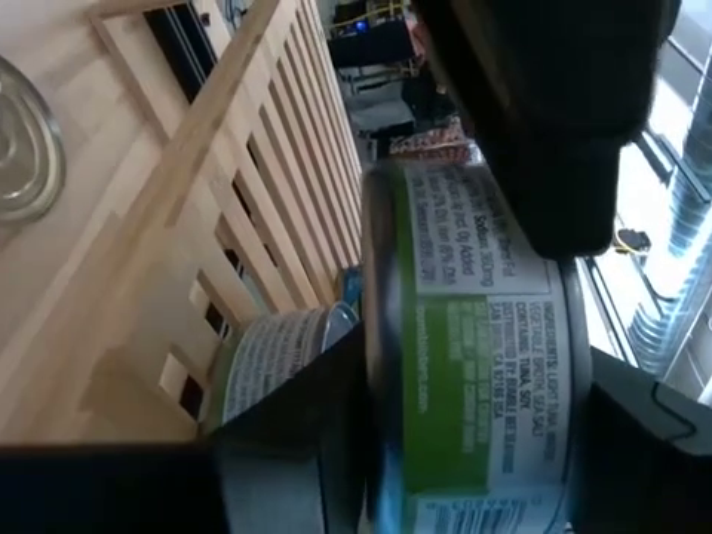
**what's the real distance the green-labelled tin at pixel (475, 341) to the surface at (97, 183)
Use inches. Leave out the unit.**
14.1

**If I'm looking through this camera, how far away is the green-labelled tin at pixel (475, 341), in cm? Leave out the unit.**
7.3

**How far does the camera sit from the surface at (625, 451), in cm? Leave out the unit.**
6.3

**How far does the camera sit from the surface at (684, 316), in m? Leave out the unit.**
3.120

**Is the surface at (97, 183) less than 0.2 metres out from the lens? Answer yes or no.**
no

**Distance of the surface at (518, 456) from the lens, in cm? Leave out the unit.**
7.3

